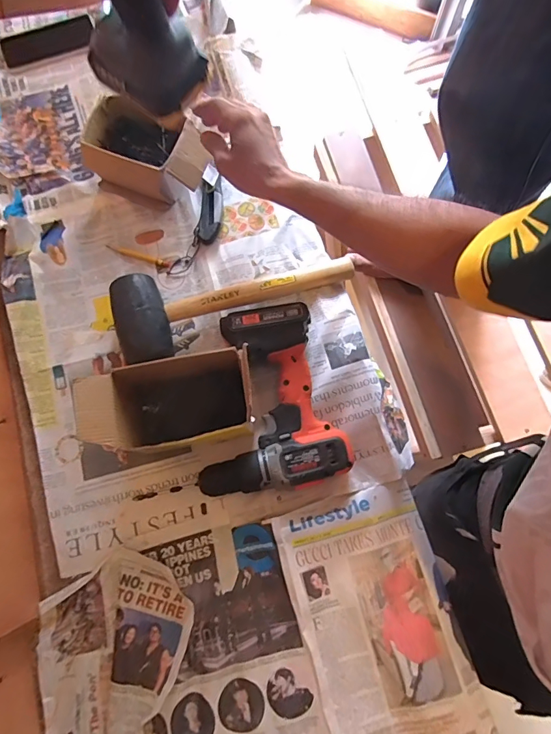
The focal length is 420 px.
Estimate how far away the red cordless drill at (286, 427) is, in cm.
53.7
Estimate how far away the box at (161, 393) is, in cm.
51.5
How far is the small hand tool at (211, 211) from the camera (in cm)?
63.7
